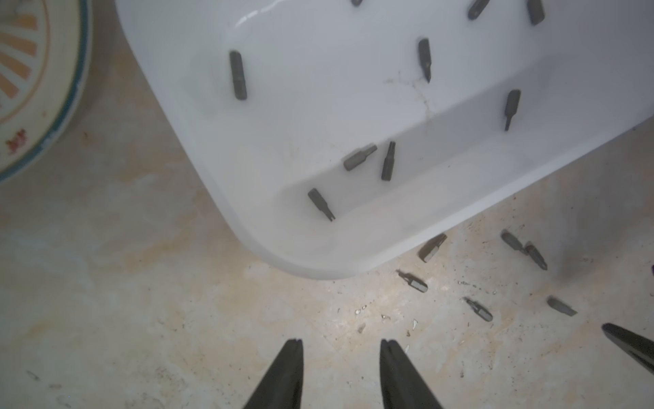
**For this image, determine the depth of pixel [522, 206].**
17.5 cm

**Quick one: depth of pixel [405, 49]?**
15.1 cm

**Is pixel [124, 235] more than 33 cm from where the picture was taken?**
no

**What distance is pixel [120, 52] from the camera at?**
14.0 cm

